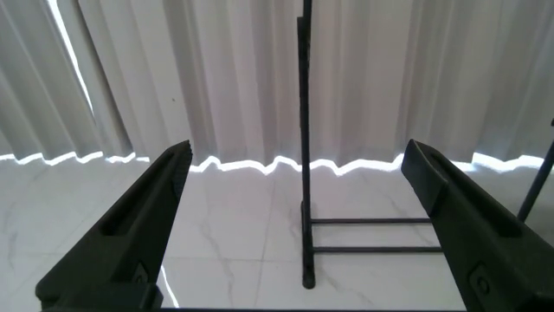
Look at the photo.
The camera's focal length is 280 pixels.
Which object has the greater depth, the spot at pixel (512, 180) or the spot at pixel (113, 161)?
The spot at pixel (113, 161)
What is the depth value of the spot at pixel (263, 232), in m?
1.08 metres
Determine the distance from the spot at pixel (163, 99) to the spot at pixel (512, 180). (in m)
1.62 metres
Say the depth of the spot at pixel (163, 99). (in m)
1.29 metres
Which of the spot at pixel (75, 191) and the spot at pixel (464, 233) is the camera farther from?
The spot at pixel (75, 191)
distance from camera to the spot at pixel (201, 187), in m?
1.32 metres
